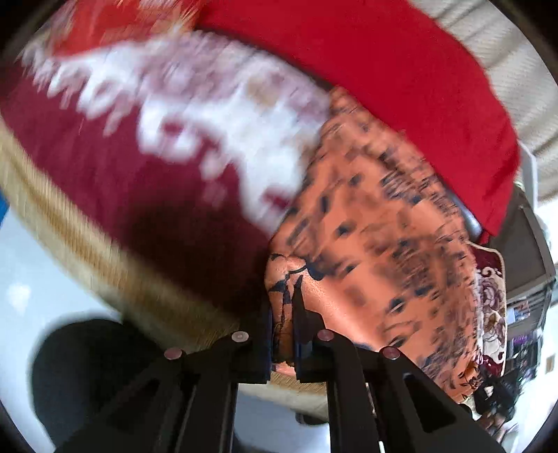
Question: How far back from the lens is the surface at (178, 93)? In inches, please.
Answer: 5.7 in

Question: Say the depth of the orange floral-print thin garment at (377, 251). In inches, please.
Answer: 7.1 in

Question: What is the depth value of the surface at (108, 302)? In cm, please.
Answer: 15.5 cm

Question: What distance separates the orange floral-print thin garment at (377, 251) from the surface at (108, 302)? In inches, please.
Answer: 10.3 in

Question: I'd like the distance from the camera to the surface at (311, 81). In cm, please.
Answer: 32.3 cm

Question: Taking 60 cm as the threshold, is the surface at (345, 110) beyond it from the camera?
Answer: no

